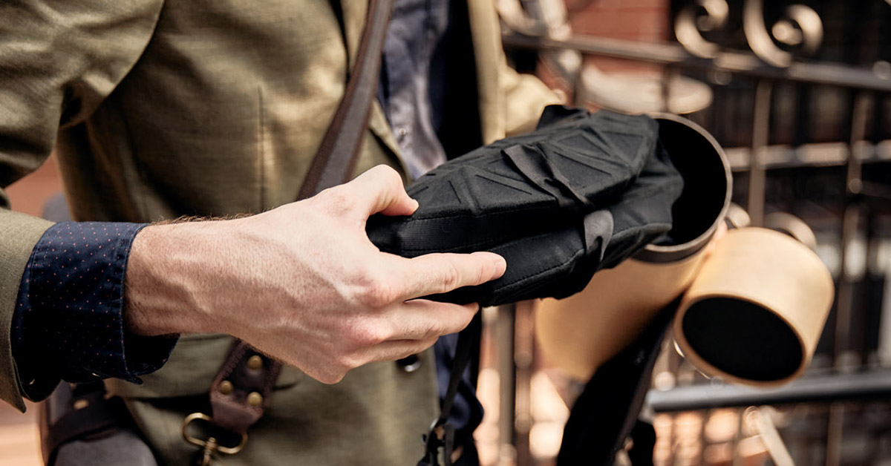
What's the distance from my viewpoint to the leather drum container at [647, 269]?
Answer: 0.625m
